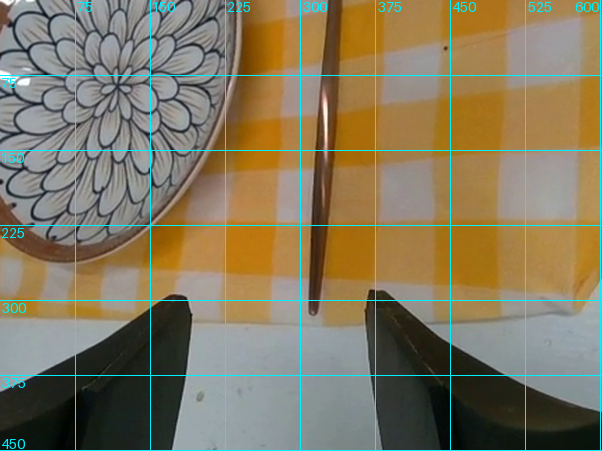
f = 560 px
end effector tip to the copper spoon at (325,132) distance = 12 cm
